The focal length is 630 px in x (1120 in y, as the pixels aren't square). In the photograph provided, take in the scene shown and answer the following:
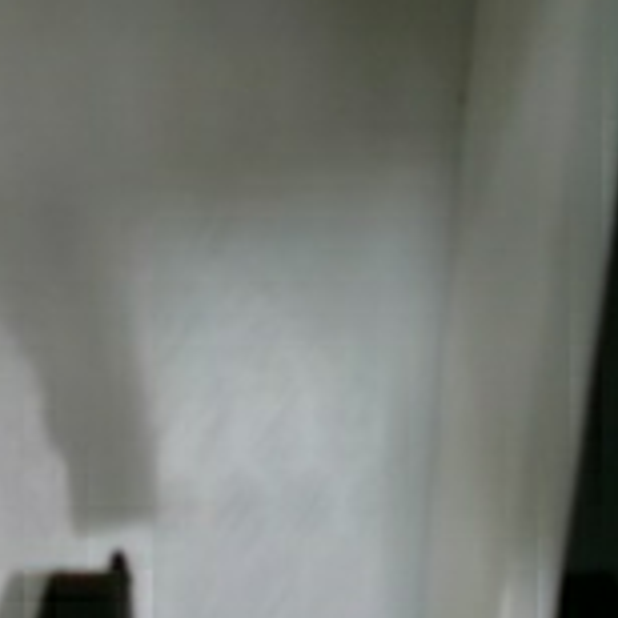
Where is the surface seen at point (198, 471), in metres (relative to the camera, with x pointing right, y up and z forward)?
(-0.017, -0.014, 0.096)

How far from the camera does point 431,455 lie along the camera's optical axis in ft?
0.318

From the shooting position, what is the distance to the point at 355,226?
91mm

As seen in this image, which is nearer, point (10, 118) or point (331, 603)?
point (10, 118)

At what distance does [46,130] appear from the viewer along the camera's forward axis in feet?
0.272

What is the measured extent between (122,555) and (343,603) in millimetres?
35

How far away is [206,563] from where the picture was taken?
9.9 cm

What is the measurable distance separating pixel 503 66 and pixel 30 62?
6.1cm

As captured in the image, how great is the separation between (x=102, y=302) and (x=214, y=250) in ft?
0.054

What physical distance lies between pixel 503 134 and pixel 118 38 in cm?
5.0

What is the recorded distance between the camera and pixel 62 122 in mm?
83

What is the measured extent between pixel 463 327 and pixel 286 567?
3.5 cm

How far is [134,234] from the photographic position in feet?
0.287

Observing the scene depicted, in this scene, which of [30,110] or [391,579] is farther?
[391,579]

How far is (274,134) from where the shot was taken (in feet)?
0.286

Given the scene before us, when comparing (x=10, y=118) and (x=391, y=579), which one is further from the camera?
(x=391, y=579)

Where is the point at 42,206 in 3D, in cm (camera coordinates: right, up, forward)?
(-3.6, 0.8, 8.5)

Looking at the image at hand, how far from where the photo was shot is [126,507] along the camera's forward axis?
3.76 inches

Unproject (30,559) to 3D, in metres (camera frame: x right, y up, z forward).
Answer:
(-0.042, -0.021, 0.095)

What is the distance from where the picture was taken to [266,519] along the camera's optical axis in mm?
99
